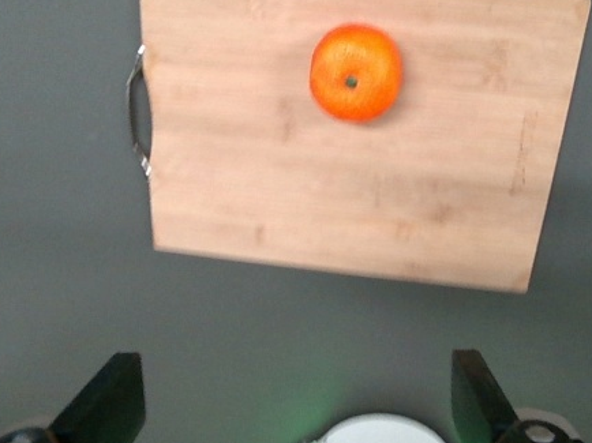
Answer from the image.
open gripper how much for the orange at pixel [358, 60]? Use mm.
62 millimetres
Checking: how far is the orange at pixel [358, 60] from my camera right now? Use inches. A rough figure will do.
14 inches
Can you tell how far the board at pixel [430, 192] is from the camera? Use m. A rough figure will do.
0.43 metres
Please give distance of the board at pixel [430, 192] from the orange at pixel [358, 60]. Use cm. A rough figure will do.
13 centimetres
